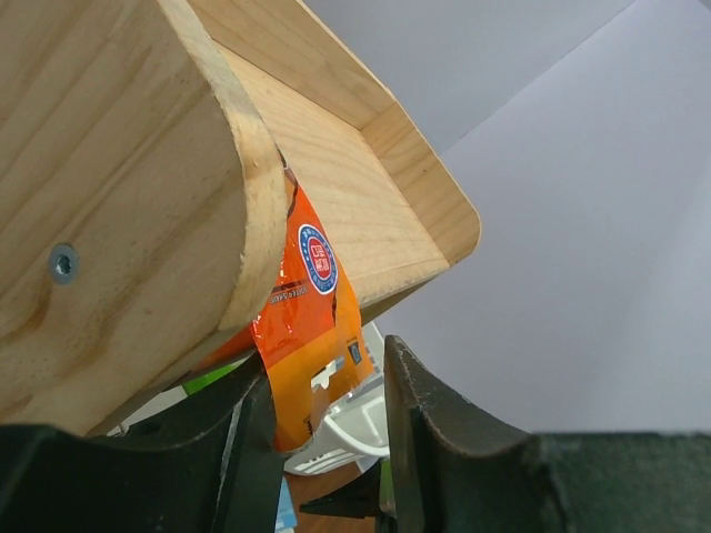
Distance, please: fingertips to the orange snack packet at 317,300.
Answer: Roughly 1.8 cm.
